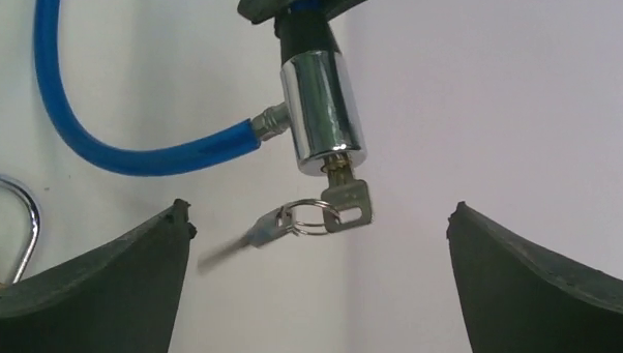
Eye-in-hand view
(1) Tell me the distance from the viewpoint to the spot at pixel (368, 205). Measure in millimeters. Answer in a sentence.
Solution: Measured from the camera, the spot at pixel (368, 205) is 155 mm away.
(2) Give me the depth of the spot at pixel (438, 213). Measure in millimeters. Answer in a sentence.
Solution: The camera sees the spot at pixel (438, 213) at a depth of 701 mm.
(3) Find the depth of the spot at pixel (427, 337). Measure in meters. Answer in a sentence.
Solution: Relative to the camera, the spot at pixel (427, 337) sits at a depth of 0.669 m.
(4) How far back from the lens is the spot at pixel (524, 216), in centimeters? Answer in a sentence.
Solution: The distance from the camera to the spot at pixel (524, 216) is 65.2 cm.
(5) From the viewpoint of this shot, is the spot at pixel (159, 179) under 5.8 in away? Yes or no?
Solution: No.
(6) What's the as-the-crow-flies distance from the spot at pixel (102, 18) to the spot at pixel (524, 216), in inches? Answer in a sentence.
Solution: The segment joining the spot at pixel (102, 18) and the spot at pixel (524, 216) has a length of 23.6 in.
